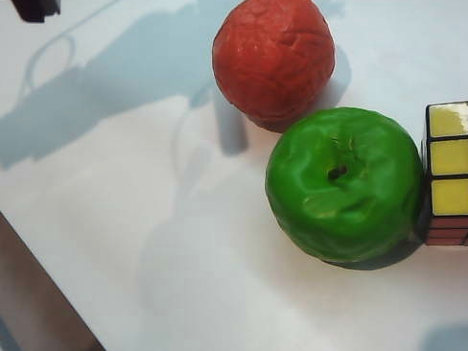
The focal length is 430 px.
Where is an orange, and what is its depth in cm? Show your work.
Location: (274, 57)
Edge pixels: (224, 95), (325, 20)
Apparent size = √((325 − 224)² + (95 − 20)²) = 126 px
Actual size ≈ 7.2 cm
Depth = focal length × actual size ÷ apparent size = 430 × 7.2 ÷ 126 = 24.6 cm
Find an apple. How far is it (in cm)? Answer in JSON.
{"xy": [345, 181], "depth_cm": 20.2}
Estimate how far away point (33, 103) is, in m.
0.396
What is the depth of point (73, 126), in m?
0.370
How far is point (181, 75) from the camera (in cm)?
34.2
